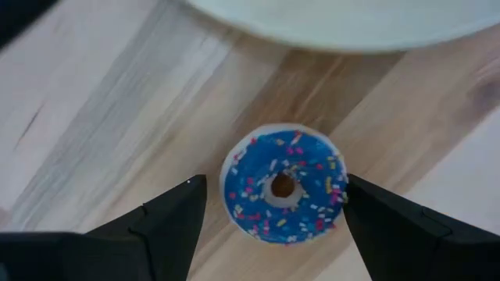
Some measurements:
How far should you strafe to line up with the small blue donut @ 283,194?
Best guess: 2 mm right.

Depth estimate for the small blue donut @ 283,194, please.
Roughly 97 mm from the viewpoint.

